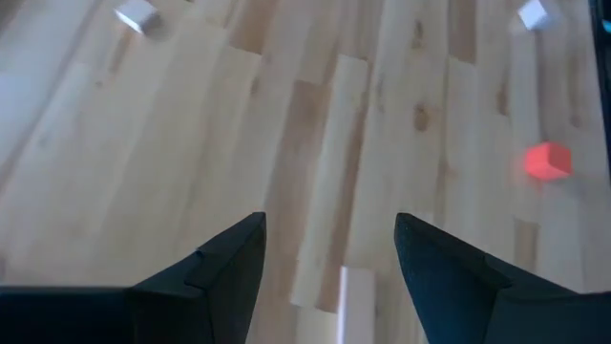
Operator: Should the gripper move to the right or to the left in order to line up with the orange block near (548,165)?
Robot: Right.
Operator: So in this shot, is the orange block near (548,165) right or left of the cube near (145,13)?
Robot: Right.
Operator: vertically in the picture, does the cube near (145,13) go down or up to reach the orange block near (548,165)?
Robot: Down.
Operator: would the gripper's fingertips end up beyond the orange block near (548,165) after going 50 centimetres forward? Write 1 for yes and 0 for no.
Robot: 1
